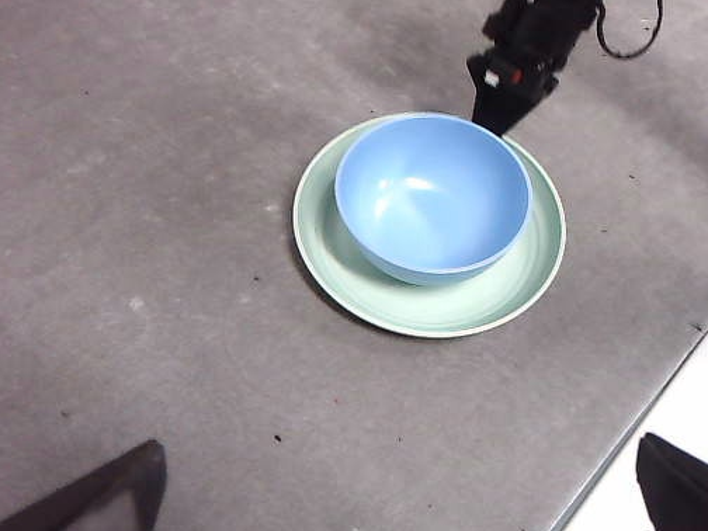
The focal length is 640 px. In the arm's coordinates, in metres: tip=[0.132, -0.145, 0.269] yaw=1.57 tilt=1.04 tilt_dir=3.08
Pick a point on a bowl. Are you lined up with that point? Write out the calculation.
Bowl: at (431, 191)
Where the gripper would land if lowered vertically: below the picture
Error right in the picture ~ 0.046 m
Error up in the picture ~ 0.333 m
Picture right, in the arm's axes = (cos(yaw), sin(yaw)) = (cos(1.57), sin(1.57)) = (0.001, 1.000)
Picture up, in the arm's axes = (-sin(yaw), cos(yaw)) = (-1.000, 0.001)
Move = error right * picture right + error up * picture up = 0.046 * (0.001, 1.000) + 0.333 * (-1.000, 0.001) = (-0.333, 0.046) m
New position = tip + move = (0.132, -0.145) + (-0.333, 0.046) = (-0.201, -0.099) m
Distance to move = sqrt((-0.333)**2 + 0.046**2) = 0.336 m
Lined up (within 0.02 m)? 0.336 >= 0.02, so no
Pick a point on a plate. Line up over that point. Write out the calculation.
Plate: at (479, 304)
Where the gripper would land if lowered vertically: below the picture
Error right in the picture ~ 0.079 m
Error up in the picture ~ 0.232 m
Picture right, in the arm's axes = (cos(yaw), sin(yaw)) = (cos(1.57), sin(1.57)) = (0.001, 1.000)
Picture up, in the arm's axes = (-sin(yaw), cos(yaw)) = (-1.000, 0.001)
Move = error right * picture right + error up * picture up = 0.079 * (0.001, 1.000) + 0.232 * (-1.000, 0.001) = (-0.232, 0.079) m
New position = tip + move = (0.132, -0.145) + (-0.232, 0.079) = (-0.100, -0.066) m
Distance to move = sqrt((-0.232)**2 + 0.079**2) = 0.245 m
Lined up already (within 0.02 m)? 0.245 >= 0.02, so no
